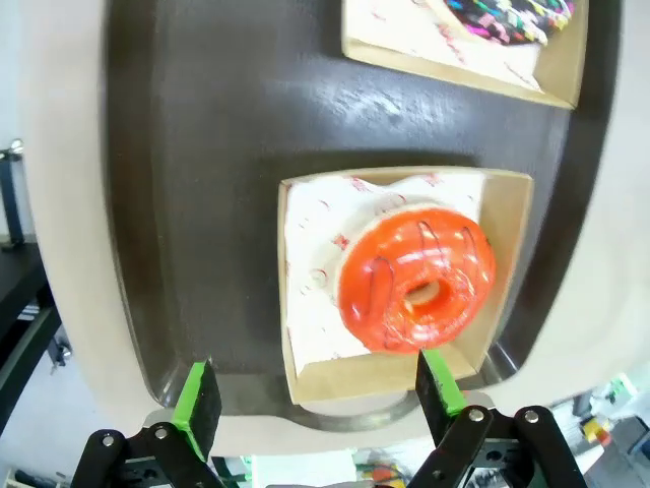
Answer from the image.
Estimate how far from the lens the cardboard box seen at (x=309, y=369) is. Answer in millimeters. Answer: Looks like 228 millimeters.
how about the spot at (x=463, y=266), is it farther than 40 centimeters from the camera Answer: nope
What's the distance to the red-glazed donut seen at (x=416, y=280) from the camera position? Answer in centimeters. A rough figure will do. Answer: Its depth is about 18 centimeters.
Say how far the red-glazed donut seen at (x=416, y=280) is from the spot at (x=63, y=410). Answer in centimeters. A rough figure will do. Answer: Straight line: 186 centimeters.
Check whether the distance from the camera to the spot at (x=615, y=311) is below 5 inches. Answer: nope
